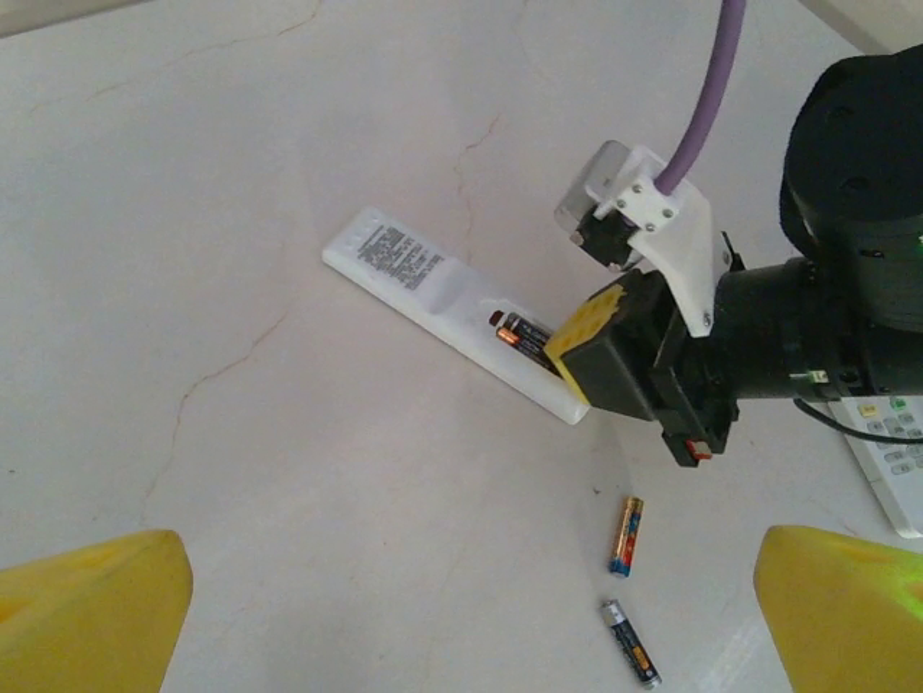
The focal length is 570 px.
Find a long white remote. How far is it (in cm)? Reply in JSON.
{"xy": [447, 296], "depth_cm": 33.5}
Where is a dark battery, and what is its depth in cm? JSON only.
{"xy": [613, 617], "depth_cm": 28.7}
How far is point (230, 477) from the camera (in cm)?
28.6
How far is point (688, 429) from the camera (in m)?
0.244
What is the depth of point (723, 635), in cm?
29.8
